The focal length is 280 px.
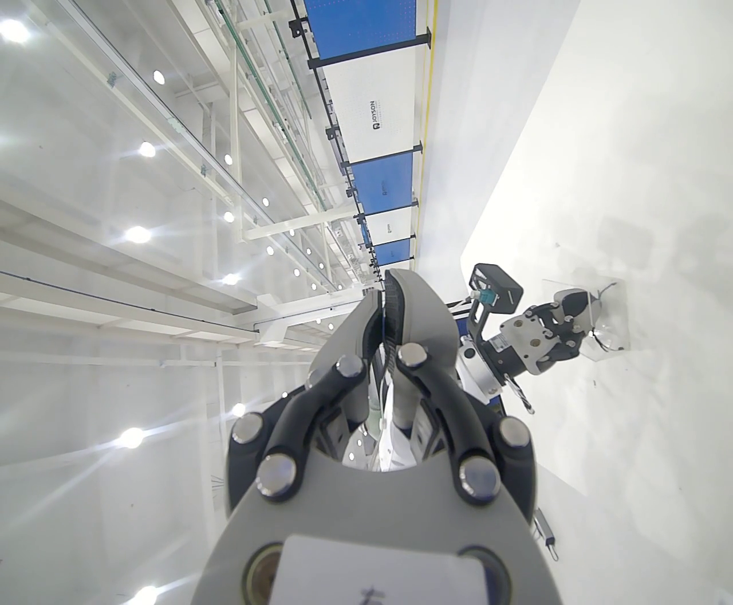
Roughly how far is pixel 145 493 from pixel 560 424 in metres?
4.911

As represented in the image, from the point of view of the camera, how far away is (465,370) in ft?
1.203

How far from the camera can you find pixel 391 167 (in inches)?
163.65

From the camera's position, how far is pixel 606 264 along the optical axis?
0.318m

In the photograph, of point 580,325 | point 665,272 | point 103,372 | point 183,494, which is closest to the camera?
point 665,272

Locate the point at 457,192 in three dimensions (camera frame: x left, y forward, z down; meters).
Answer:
(-0.850, 2.904, -1.084)

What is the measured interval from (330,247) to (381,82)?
14.827ft

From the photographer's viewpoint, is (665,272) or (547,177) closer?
(665,272)

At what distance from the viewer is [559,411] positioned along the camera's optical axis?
494 millimetres

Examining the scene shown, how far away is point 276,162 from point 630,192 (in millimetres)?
7035

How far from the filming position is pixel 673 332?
25.1 centimetres

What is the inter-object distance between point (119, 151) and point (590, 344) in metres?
5.600

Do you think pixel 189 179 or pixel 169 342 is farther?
pixel 189 179

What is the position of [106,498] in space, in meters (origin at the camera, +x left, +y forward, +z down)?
(3.221, 2.810, 2.386)

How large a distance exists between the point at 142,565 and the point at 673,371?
5.364 m

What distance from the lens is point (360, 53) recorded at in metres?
2.525

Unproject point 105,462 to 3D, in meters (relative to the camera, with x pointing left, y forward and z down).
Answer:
(3.270, 2.897, 1.981)

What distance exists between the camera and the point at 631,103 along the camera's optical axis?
0.234 m

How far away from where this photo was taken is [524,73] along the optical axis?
1.387m

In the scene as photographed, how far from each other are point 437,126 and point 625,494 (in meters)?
3.414

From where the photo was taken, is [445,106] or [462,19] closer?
[462,19]

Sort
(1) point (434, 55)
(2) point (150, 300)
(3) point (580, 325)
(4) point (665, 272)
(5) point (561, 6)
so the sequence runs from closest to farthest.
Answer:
(4) point (665, 272) → (3) point (580, 325) → (5) point (561, 6) → (1) point (434, 55) → (2) point (150, 300)

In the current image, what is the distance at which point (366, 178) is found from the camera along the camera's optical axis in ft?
14.126
